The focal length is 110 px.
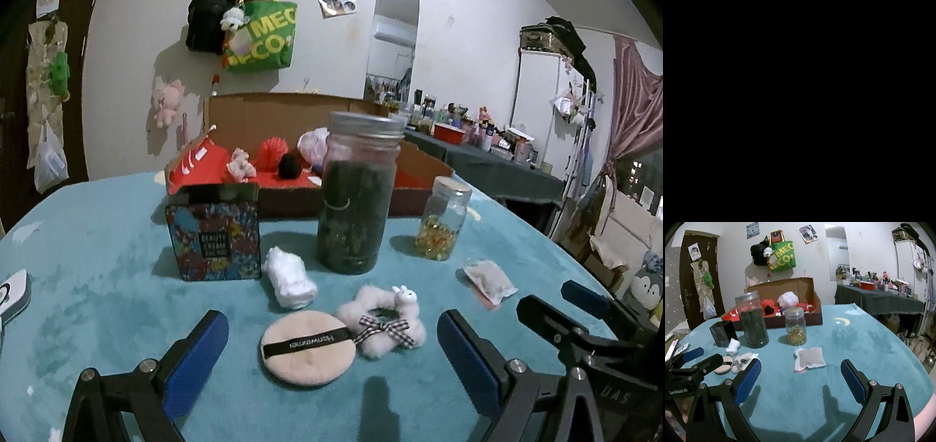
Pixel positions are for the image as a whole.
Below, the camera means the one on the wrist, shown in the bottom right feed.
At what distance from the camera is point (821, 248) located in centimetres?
104.8

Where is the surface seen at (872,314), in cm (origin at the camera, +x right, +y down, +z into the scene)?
(61.8, -14.7, 75.3)

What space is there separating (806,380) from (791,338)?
103 mm

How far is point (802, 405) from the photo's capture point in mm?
115

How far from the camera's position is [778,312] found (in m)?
0.447

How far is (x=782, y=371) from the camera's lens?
0.171 metres

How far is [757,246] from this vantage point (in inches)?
33.83

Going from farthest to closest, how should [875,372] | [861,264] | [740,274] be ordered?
[740,274]
[861,264]
[875,372]

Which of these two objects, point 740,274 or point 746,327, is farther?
point 740,274

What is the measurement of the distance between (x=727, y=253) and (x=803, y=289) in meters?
1.637

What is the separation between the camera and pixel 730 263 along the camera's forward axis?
3.687 ft

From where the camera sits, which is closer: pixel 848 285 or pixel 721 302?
pixel 848 285

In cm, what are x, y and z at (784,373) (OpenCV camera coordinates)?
(-2.7, 7.0, 16.6)

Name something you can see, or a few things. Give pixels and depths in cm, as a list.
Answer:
- flat white sachet (810, 359): 17.8 cm

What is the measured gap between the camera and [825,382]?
5.64 inches

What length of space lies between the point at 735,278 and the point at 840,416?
1.811 meters

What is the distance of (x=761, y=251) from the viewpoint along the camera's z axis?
917 millimetres

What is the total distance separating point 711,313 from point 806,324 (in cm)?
142.3
